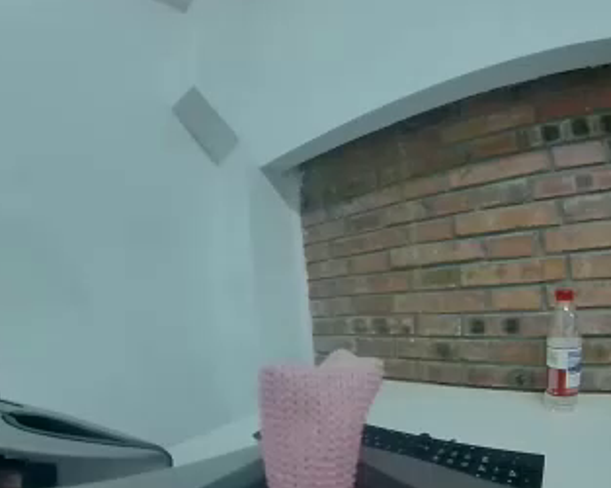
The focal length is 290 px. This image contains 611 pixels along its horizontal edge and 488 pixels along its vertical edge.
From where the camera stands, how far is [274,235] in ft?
3.011

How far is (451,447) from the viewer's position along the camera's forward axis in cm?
31.3

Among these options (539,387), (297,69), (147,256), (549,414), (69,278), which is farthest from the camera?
(297,69)

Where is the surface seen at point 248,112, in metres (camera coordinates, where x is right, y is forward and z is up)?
(-0.184, 0.957, 0.437)

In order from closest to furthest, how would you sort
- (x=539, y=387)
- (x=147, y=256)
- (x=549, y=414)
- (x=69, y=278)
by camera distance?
(x=549, y=414) < (x=539, y=387) < (x=69, y=278) < (x=147, y=256)

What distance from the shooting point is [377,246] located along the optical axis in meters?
0.802

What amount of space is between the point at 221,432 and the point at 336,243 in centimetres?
60.5

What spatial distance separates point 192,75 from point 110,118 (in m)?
0.367

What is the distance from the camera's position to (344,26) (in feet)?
2.418

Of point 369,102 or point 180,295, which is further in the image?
point 180,295

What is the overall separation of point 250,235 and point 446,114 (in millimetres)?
617

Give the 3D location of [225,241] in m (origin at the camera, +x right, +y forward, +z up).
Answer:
(-0.250, 0.918, 0.013)

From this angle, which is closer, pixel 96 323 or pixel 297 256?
pixel 96 323

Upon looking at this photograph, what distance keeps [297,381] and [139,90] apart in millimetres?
1055

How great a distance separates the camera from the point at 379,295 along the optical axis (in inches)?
30.64

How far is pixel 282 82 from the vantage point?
87.0cm

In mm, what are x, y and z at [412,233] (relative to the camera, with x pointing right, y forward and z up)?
(274, 738, 33)

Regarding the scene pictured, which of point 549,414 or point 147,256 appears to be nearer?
point 549,414

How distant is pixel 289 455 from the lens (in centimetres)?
6.0

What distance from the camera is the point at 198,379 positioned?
74.5 centimetres

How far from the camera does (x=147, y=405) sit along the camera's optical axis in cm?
63.8

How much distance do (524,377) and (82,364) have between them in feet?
3.328

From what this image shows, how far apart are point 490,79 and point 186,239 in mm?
851
